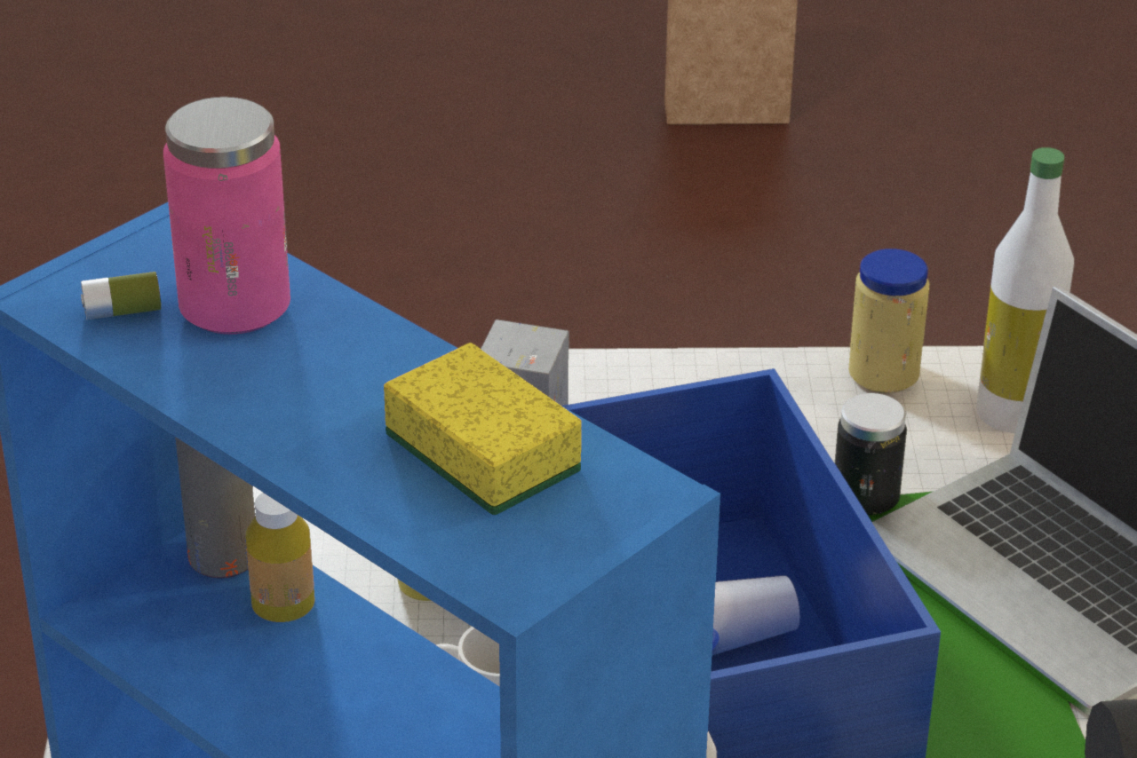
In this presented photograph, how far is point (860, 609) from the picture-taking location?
2.217 metres

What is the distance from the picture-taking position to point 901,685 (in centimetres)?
208.7

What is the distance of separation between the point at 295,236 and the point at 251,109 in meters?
2.594

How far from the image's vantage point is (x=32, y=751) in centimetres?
325.4

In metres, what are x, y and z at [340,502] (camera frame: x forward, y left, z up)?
(1.554, 0.138, -0.075)

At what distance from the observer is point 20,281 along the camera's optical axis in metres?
1.745

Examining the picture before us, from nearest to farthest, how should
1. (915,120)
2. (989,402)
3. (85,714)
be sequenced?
(85,714) < (989,402) < (915,120)

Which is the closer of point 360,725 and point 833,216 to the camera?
point 360,725

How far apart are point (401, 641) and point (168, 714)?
17.8cm

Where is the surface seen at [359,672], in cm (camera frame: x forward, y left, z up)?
(184.3, 15.1, -21.1)

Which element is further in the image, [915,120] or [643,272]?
[915,120]

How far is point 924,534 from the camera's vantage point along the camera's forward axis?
94.96 inches

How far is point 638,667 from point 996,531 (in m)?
0.915

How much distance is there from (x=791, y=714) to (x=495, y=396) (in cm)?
60.0

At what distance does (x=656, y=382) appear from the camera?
2.631m

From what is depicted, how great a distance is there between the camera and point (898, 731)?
211.8 centimetres

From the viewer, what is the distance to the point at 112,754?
2018mm
